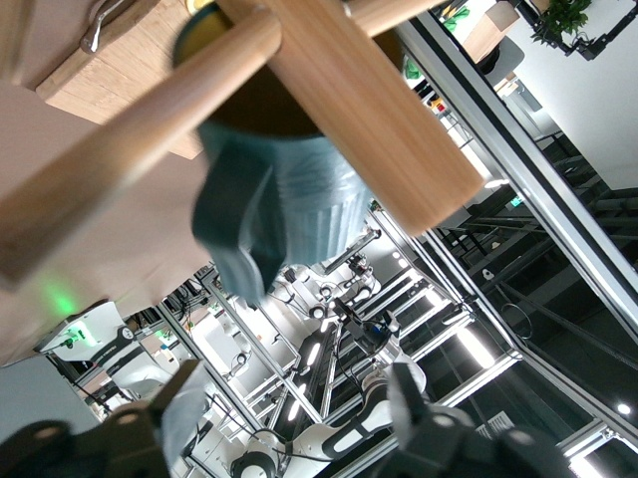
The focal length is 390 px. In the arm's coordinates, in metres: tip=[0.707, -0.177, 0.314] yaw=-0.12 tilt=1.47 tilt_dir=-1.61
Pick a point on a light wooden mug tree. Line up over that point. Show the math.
Light wooden mug tree: pixel (315, 42)
Where the gripper would land: above the image
Offset right in the image ≈ 0.077 m
Offset up in the image ≈ 0.075 m, ignoring height (the point only appears below the landing spot because of the viewpoint)
Image right, in the arm's axes = (cos(yaw), sin(yaw)) = (cos(-0.12), sin(-0.12)) = (0.993, -0.120)
Image up, in the arm's axes = (-sin(yaw), cos(yaw)) = (0.120, 0.993)
Move = offset right · image right + offset up · image up = 0.077 · (0.993, -0.120) + 0.075 · (0.120, 0.993) = (0.085, 0.065) m
Target = tip + move = (0.707, -0.177) + (0.085, 0.065) = (0.792, -0.112) m
Length of the move = √(0.085² + 0.065²) = 0.107 m
Already lined up (within 0.02 m)? 0.107 ≥ 0.02, so no
